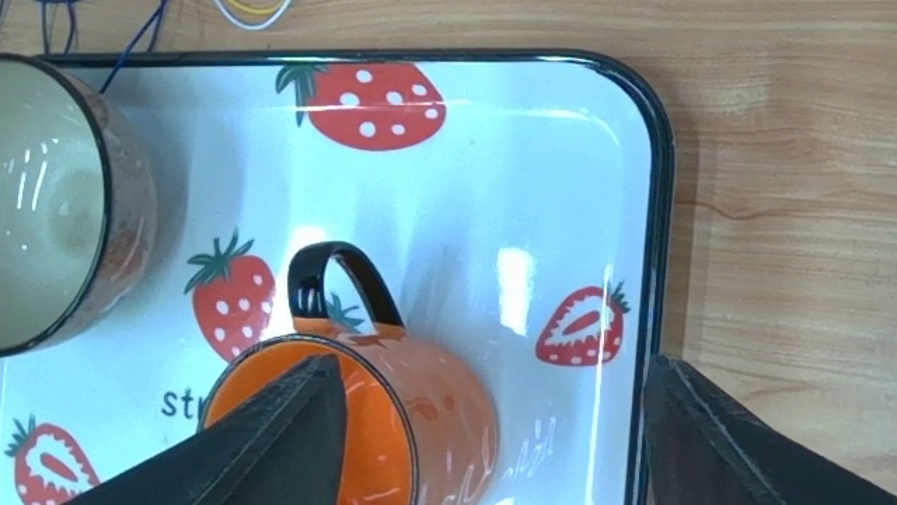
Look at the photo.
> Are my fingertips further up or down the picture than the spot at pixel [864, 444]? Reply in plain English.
The fingertips are further up in the picture.
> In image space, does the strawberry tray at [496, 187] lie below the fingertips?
No.
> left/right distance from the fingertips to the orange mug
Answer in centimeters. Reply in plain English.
Close to 2.3 centimetres left.
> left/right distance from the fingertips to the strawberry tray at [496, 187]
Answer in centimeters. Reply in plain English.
Close to 0.1 centimetres right.
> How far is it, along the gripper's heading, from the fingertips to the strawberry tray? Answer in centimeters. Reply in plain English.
18.2 centimetres ahead.
